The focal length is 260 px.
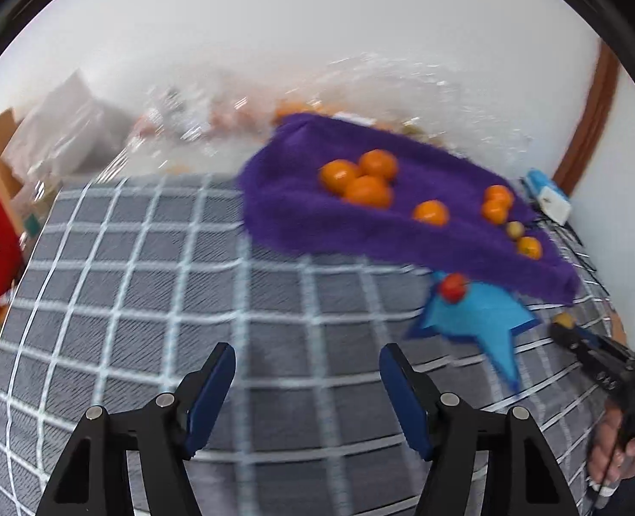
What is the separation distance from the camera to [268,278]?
0.546ft

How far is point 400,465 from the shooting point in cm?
9.9

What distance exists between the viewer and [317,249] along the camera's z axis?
0.607ft

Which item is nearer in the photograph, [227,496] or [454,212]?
[227,496]

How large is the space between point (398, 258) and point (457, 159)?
0.799 feet

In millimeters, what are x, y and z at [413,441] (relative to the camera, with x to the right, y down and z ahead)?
(31, 56, 64)

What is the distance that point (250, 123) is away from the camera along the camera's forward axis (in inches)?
10.46

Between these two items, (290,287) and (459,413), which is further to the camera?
(290,287)

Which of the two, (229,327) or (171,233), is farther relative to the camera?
(171,233)

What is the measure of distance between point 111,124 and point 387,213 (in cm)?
56.6

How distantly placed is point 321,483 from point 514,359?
0.567ft

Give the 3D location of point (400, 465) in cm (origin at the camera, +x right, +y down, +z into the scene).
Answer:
(4.4, 10.4, 9.8)

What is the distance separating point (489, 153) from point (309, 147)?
1.249 feet

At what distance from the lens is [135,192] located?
18.9cm

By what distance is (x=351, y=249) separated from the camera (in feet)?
0.621

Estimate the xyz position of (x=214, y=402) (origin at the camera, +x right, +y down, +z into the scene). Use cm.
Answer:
(-3.6, 5.0, 7.7)

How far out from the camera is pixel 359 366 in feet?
0.452

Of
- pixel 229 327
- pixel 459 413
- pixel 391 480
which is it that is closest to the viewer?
pixel 459 413

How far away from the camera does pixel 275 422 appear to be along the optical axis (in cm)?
10.8

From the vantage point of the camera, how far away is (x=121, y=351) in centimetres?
11.2

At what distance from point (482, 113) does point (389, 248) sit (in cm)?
38.9

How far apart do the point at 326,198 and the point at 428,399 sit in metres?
0.132

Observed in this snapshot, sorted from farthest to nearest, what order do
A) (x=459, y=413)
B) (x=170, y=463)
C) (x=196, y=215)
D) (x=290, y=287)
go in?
(x=196, y=215)
(x=290, y=287)
(x=459, y=413)
(x=170, y=463)
